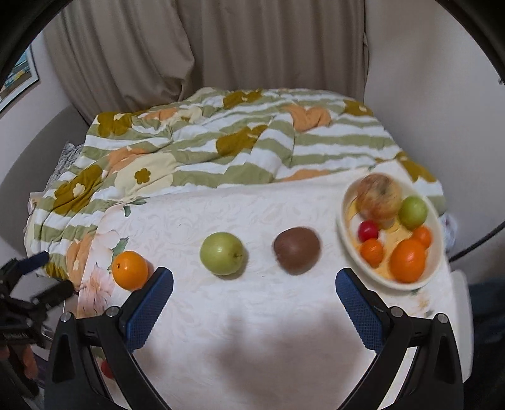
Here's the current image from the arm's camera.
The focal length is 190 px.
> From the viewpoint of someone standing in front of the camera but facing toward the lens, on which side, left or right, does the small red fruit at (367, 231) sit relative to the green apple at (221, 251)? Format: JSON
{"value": "left"}
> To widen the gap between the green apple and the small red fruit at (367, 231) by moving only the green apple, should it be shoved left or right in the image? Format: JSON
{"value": "left"}
